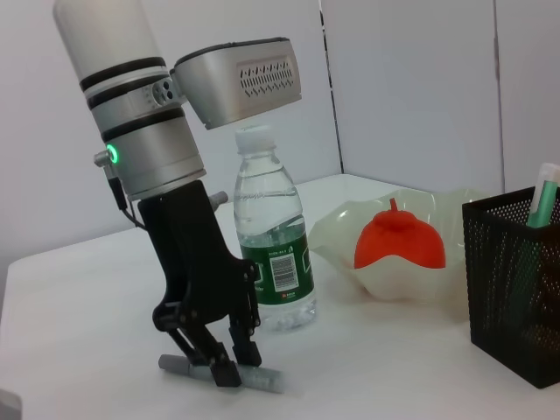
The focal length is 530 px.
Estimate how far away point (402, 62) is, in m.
0.796
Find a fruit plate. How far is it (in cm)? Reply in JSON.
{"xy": [391, 279], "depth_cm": 44.9}
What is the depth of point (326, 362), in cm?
41.0
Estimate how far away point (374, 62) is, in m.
0.858
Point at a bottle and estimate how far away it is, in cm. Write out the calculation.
Location: (269, 218)
Opposite edges: (254, 127), (287, 329)
Apparent span = sqrt((287 - 254)^2 + (329 - 127)^2) = 205 px
Real span: about 17.7 cm
Distance = focal length * real span / apparent span = 530 * 17.7 / 205 = 45.8 cm
